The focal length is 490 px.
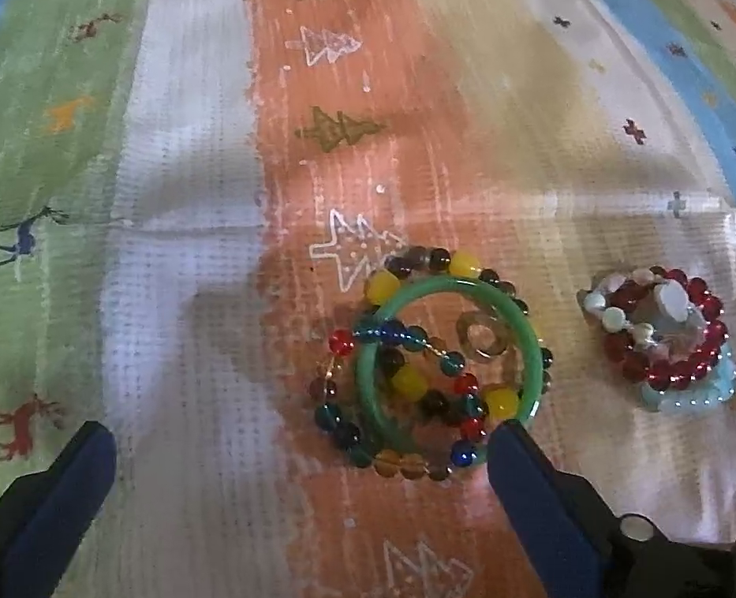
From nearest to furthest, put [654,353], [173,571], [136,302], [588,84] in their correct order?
[173,571] → [136,302] → [654,353] → [588,84]

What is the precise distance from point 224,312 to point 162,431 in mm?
51

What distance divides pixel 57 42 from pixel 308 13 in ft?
0.525

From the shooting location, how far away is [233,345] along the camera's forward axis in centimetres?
17.3

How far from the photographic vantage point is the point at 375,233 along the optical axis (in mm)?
205

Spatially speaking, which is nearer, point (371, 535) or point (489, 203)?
point (371, 535)

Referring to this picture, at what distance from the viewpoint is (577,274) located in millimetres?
215

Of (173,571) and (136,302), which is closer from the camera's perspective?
(173,571)

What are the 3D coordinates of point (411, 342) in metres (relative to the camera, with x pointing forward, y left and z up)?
(0.175, -0.016, -0.016)

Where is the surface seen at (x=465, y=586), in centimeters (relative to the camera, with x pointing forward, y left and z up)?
(15.0, -3.8, -10.2)

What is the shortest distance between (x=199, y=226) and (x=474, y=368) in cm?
12.5

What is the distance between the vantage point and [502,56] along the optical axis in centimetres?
27.2

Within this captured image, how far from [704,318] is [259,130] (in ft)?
0.786

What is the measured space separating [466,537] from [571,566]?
0.096 m

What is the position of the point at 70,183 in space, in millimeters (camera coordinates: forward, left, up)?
(183, 132, 53)

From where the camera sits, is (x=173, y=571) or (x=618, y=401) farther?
(x=618, y=401)

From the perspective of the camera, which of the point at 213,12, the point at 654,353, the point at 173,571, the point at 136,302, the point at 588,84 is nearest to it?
the point at 173,571

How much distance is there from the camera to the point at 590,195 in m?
0.233

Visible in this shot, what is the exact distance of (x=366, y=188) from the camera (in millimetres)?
213

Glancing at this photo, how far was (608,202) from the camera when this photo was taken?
0.766ft

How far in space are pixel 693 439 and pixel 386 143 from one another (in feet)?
0.690

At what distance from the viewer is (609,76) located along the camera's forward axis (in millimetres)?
286

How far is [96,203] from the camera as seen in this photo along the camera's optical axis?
181 mm
